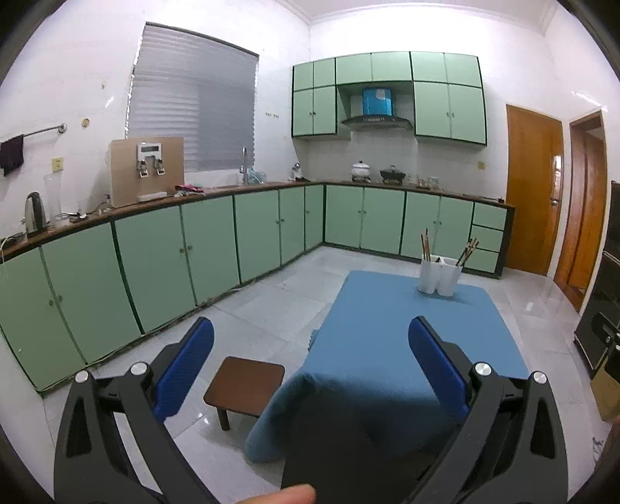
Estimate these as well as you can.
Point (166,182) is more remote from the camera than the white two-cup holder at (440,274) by 1.8 ft.
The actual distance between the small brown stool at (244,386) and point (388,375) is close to 1.7 ft.
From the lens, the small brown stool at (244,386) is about 2.3 ft away.
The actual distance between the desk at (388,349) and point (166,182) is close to 5.1 ft.
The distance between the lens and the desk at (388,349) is 1.7 ft.
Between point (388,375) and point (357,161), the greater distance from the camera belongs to point (357,161).
